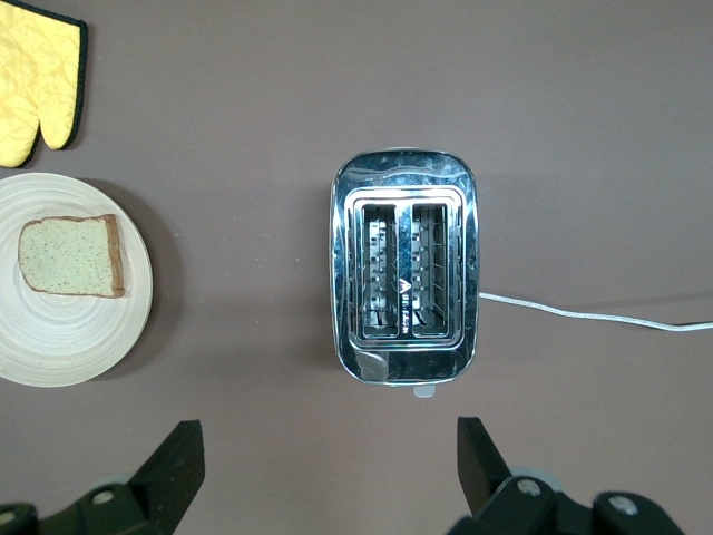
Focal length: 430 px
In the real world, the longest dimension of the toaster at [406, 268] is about 25 cm.
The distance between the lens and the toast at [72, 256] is 60 cm.
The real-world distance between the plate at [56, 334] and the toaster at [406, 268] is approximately 53 cm.
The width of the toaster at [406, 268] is 16 cm.
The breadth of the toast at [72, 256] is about 11 cm.
